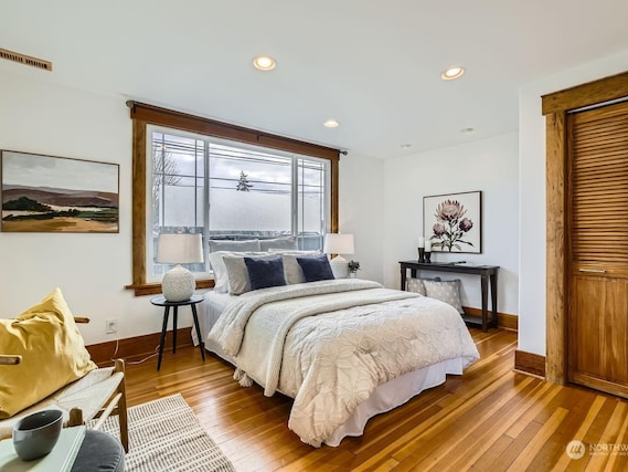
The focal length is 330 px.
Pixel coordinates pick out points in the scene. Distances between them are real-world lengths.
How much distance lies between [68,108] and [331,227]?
10.6 feet

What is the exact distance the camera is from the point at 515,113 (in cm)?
345

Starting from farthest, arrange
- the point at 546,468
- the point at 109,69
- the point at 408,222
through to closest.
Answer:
the point at 408,222 → the point at 109,69 → the point at 546,468

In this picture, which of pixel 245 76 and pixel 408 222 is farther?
pixel 408 222

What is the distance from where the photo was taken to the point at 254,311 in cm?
254

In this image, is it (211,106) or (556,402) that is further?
(211,106)

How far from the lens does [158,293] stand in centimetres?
325

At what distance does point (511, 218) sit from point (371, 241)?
1.95 meters

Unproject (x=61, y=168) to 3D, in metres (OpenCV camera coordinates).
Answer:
(-2.14, -0.57, 2.73)

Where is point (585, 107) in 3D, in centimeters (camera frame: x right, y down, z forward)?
(204, -96, 253)

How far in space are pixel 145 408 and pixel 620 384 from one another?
330 centimetres

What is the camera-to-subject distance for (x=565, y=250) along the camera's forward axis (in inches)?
102

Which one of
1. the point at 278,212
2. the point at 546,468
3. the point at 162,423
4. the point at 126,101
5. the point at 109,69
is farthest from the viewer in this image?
the point at 278,212

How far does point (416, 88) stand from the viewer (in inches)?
113

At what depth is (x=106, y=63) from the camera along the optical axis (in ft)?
7.94

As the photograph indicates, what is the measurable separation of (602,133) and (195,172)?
3612mm

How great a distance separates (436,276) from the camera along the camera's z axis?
4.81 metres

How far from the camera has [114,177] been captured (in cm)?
300

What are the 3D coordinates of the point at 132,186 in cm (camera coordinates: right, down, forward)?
(-173, -47, 310)

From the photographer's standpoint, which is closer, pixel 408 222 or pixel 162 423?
pixel 162 423

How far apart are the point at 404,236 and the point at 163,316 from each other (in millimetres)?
3644

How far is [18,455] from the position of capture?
98cm

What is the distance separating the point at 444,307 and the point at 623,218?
1.37 m
